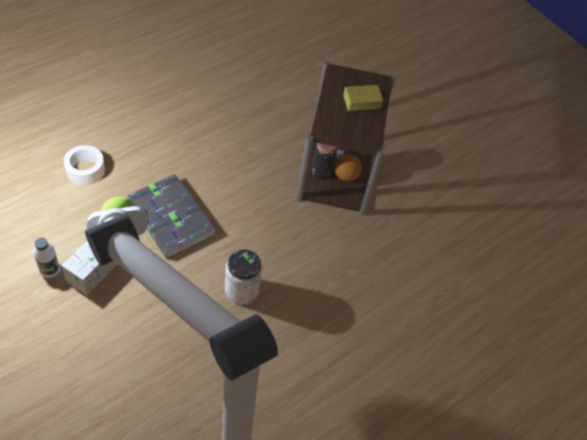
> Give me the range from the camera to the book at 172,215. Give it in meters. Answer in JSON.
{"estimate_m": 1.97}
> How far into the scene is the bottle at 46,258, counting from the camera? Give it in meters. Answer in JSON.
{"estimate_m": 1.79}
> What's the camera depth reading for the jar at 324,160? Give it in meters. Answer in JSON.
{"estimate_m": 2.04}
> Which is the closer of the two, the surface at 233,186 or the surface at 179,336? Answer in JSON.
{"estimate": "surface at 179,336"}
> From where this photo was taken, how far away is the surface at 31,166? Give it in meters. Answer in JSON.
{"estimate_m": 2.05}
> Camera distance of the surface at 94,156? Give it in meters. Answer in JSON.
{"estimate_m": 2.06}
